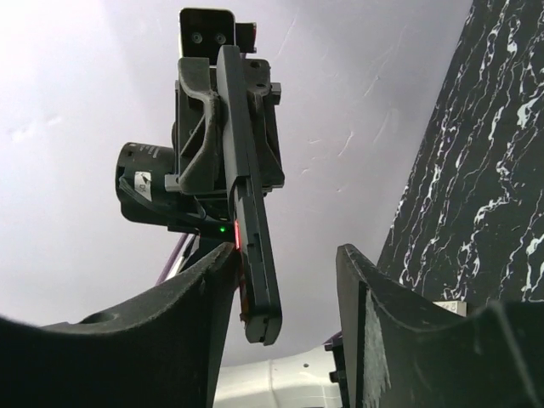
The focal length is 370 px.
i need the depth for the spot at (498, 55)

approx. 56.5 cm

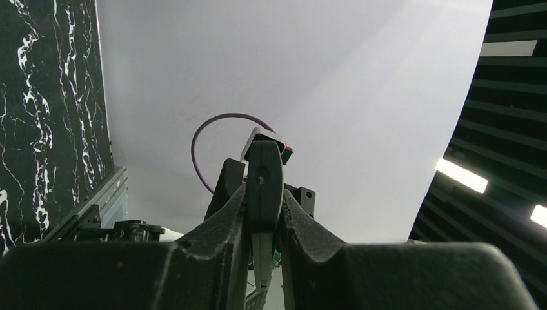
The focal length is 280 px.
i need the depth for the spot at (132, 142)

approx. 74.2 cm

